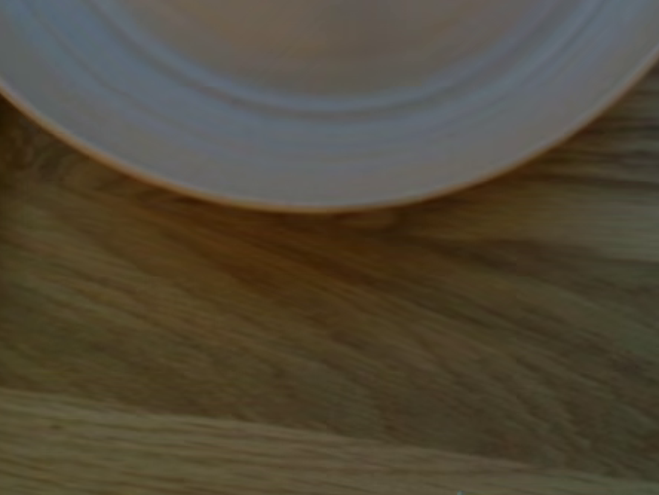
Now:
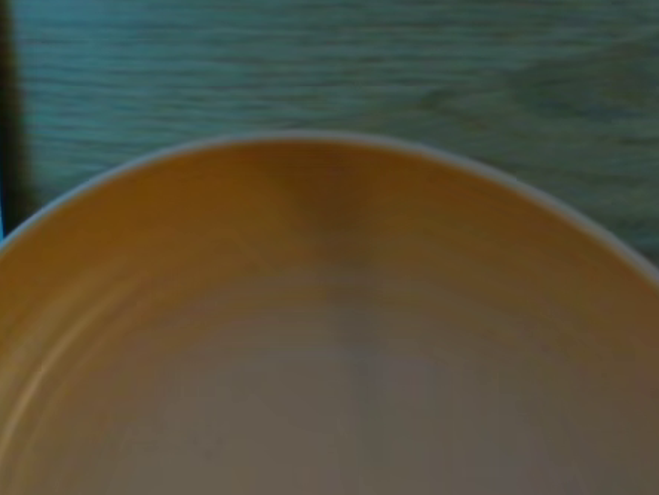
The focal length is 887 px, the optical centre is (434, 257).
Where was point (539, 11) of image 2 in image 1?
out of view
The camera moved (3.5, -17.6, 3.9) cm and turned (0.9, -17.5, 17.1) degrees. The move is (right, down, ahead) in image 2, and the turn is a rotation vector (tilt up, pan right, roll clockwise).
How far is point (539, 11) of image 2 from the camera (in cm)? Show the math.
Same point in image 1: out of view, so can't triangulate
Depth by eye ≈ 17.5 cm
